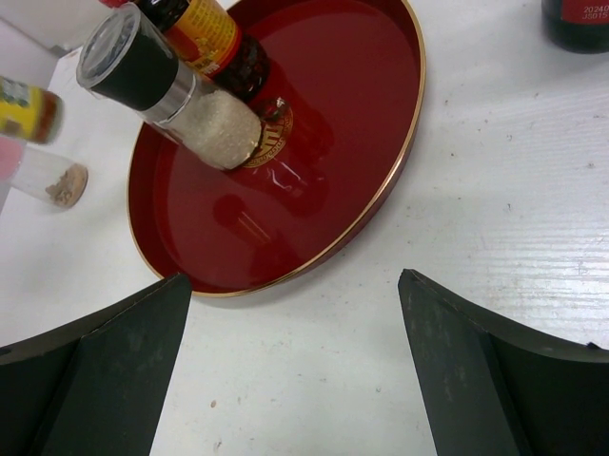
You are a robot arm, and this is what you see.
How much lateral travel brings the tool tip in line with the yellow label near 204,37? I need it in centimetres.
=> left by 7.4
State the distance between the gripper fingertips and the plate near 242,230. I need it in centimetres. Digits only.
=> 16.4
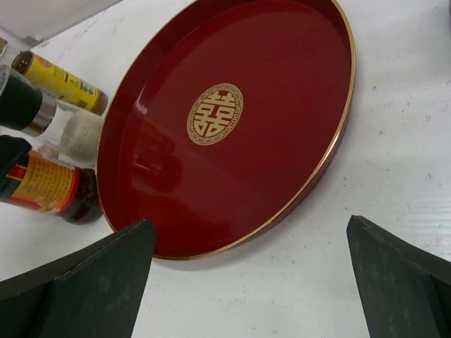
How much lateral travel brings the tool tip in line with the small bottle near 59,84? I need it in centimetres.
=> left by 24.1
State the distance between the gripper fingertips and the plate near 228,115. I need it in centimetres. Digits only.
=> 21.1
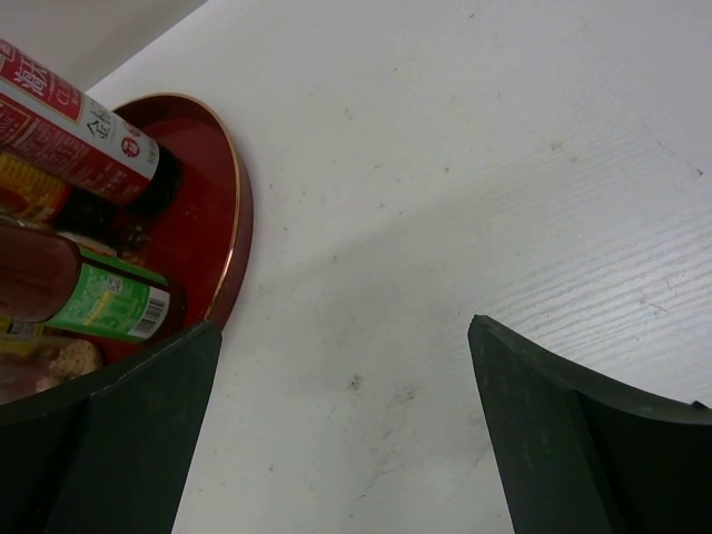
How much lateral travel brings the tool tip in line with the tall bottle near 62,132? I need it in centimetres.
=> left by 18.7
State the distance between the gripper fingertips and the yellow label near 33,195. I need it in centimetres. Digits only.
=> 32.3
